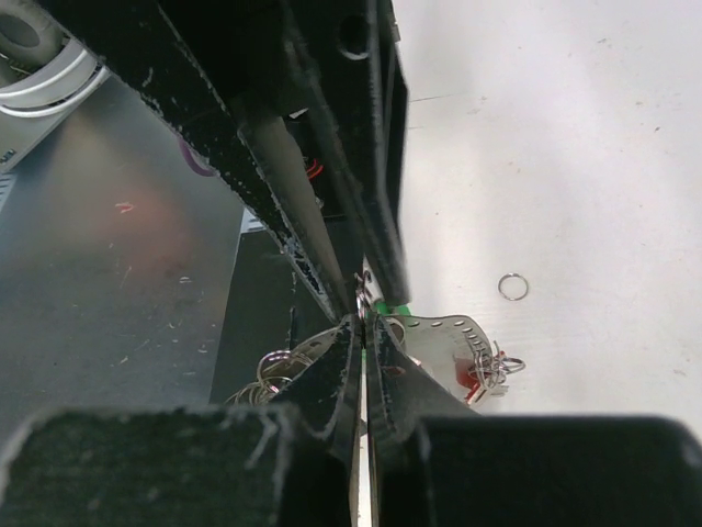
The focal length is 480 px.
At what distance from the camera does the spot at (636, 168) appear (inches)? 15.8 inches
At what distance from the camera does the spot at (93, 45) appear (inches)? 3.9 inches
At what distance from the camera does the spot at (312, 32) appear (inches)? 4.0 inches
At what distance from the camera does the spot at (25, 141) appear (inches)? 24.2 inches
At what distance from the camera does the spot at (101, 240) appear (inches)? 20.6 inches
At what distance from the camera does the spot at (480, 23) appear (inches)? 21.6 inches
